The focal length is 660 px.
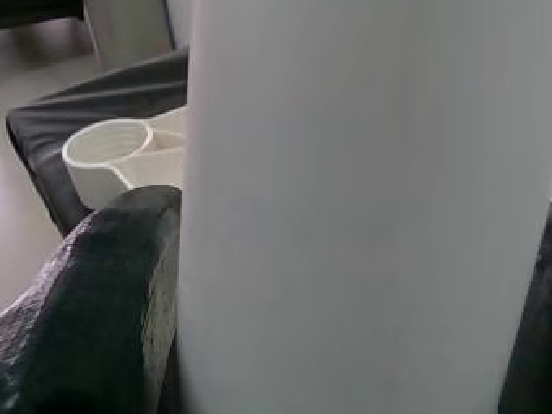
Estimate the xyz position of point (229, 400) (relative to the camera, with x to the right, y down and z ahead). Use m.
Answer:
(-0.005, 0.019, 0.068)

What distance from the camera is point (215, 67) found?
0.061m

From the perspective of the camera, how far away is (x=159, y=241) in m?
0.071

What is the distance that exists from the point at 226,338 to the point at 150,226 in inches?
0.60

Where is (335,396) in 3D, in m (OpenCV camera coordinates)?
(0.006, 0.018, 0.064)

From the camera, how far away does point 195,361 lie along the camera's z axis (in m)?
0.070

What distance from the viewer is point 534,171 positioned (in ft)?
0.199

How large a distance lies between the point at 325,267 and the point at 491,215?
16mm

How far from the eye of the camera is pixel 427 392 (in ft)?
0.210

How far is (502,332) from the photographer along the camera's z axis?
0.066 metres

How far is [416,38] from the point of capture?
54 millimetres

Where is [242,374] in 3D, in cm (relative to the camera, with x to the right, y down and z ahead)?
(-0.3, 1.6, 6.6)

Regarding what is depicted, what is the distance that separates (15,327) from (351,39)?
4.0cm

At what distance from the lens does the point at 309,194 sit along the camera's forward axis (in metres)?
0.058

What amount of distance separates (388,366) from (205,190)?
24 millimetres

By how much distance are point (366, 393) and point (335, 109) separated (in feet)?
0.089

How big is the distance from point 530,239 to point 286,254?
0.024m

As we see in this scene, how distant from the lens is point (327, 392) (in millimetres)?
64
